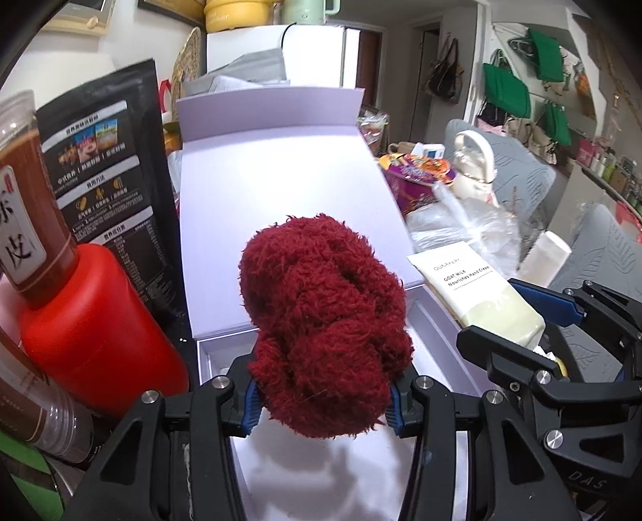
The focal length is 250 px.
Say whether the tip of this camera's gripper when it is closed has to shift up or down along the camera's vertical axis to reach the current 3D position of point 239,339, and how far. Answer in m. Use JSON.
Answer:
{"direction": "down", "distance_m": 0.022}

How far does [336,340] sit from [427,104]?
9.755 ft

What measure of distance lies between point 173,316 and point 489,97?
6.513 feet

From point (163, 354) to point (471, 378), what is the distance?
0.268 m

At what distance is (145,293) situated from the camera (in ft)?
0.645

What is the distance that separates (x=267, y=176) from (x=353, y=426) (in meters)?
0.230

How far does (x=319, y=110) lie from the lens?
0.257 metres

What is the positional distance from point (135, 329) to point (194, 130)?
22.6cm

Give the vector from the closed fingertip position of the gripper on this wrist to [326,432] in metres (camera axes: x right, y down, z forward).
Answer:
(0.003, 0.021, -0.059)

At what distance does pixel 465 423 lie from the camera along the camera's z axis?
0.198ft

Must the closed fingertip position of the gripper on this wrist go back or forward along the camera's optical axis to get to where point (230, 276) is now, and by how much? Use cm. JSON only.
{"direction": "forward", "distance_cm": 6.7}

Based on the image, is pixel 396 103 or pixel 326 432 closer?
pixel 326 432

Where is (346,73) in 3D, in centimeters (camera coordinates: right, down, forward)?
(9.1, -67.3, 63.8)

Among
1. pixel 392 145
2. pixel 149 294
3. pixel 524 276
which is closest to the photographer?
pixel 149 294

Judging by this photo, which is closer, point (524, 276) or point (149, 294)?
point (149, 294)

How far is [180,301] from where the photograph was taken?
0.826ft

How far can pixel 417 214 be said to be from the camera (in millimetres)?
261

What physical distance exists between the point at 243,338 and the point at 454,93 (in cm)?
217.3

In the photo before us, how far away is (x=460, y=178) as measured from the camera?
348mm

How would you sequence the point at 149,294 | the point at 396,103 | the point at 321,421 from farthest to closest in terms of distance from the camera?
1. the point at 396,103
2. the point at 149,294
3. the point at 321,421

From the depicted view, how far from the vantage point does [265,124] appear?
253 millimetres

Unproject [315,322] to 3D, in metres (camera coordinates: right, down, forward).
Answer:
(-0.001, 0.015, 0.070)

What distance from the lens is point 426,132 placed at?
201.1 cm

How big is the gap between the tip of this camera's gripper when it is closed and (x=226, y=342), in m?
0.102

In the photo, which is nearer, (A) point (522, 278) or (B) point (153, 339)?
(B) point (153, 339)

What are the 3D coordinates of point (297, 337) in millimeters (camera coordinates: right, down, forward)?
(-7, 20, 74)

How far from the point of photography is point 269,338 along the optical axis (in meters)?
0.084
